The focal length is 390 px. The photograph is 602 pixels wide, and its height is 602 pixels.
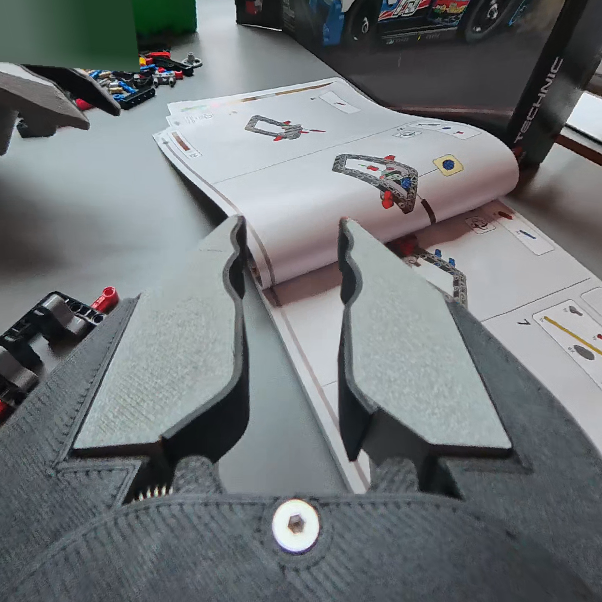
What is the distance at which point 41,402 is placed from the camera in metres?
0.071

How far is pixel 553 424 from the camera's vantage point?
0.231ft

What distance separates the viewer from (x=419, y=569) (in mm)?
50

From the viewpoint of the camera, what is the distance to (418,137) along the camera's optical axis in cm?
26.8

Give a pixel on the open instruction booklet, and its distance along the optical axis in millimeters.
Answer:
(332, 176), 229 millimeters

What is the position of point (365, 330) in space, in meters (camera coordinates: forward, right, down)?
(0.087, 0.014, 0.006)

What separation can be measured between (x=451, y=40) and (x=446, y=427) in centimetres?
31.6

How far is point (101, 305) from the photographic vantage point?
21.1 cm

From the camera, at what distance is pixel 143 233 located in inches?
9.98

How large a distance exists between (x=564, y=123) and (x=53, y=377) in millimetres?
363

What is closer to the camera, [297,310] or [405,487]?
[405,487]

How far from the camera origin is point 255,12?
0.487 m

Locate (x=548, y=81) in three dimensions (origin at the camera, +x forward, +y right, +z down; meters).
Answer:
(0.242, 0.161, -0.144)

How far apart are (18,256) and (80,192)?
0.217 ft

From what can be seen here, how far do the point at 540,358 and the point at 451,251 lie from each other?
0.078 m

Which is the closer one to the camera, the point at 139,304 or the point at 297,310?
the point at 139,304

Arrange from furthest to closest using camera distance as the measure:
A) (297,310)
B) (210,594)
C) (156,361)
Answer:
(297,310), (156,361), (210,594)

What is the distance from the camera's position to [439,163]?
0.239 metres
